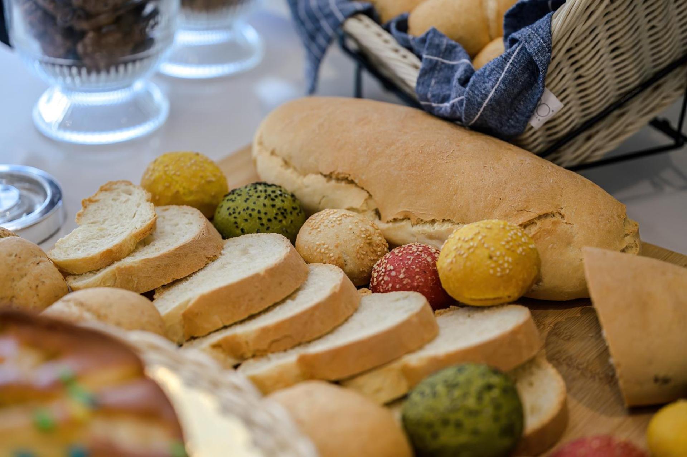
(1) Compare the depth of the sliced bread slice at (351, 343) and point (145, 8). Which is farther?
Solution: Looking at the sliced bread slice at (351, 343) and point (145, 8), the one further back is point (145, 8).
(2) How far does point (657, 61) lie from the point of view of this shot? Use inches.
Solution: In this image, the depth of point (657, 61) is roughly 28.1 inches.
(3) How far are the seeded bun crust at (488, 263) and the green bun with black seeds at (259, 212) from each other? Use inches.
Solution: The direct distance between the seeded bun crust at (488, 263) and the green bun with black seeds at (259, 212) works out to 6.8 inches.
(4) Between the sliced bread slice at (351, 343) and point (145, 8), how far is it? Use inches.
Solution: Measured point to point, point (145, 8) and the sliced bread slice at (351, 343) are 14.7 inches apart.
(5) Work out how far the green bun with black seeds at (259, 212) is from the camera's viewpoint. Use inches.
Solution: In this image, the depth of the green bun with black seeds at (259, 212) is roughly 27.0 inches.
